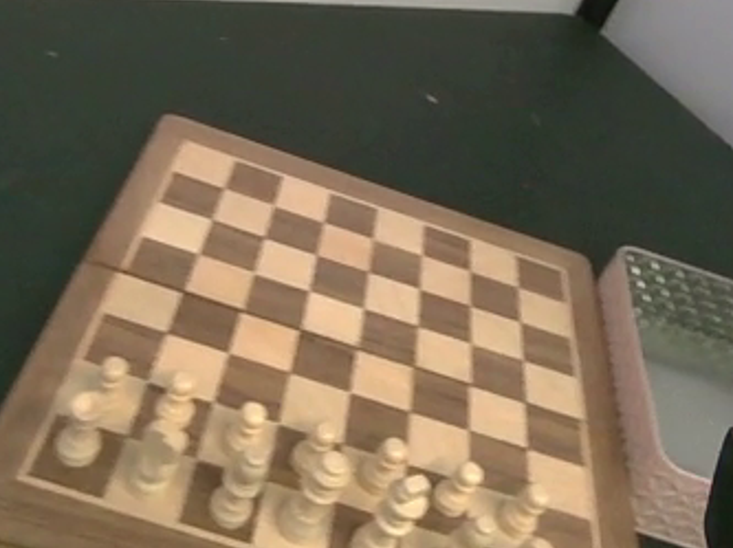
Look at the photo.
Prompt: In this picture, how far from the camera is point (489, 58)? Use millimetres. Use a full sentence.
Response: Point (489, 58) sits 779 mm from the camera.

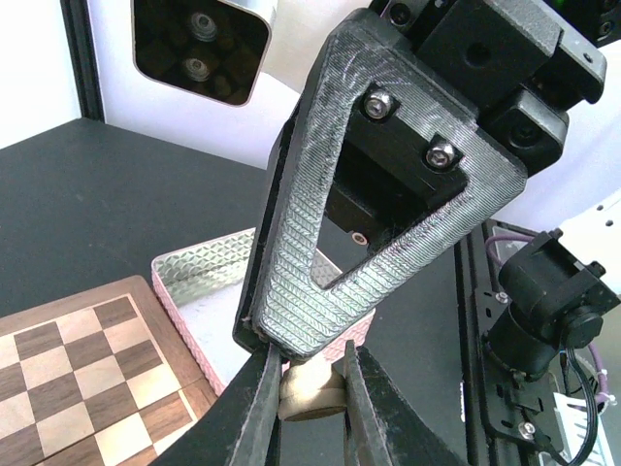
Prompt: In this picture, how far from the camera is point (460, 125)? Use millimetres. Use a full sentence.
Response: Point (460, 125) sits 95 mm from the camera.

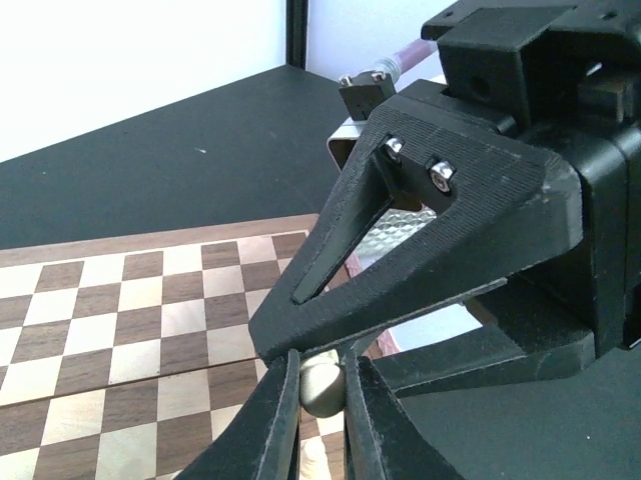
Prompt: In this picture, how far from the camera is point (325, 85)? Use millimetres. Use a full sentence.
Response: Point (325, 85) sits 670 mm from the camera.

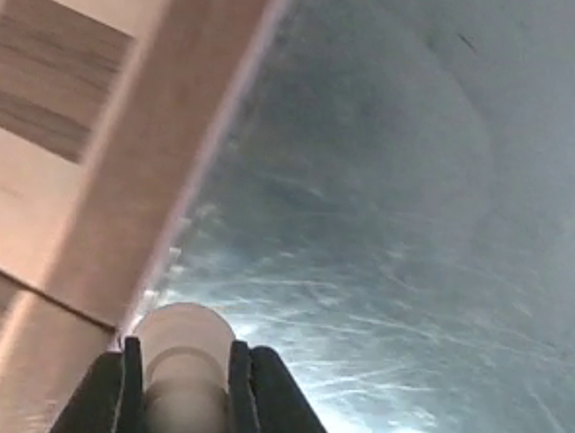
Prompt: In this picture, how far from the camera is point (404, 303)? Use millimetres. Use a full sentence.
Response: Point (404, 303) sits 181 mm from the camera.

